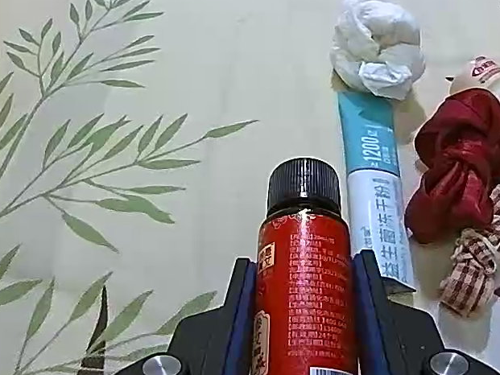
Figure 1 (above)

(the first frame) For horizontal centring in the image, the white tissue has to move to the left.
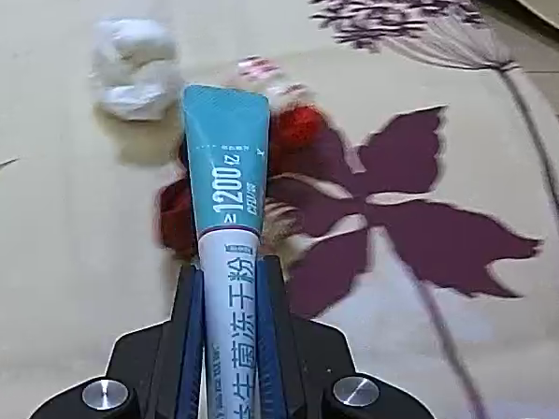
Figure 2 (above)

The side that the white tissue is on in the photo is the left.
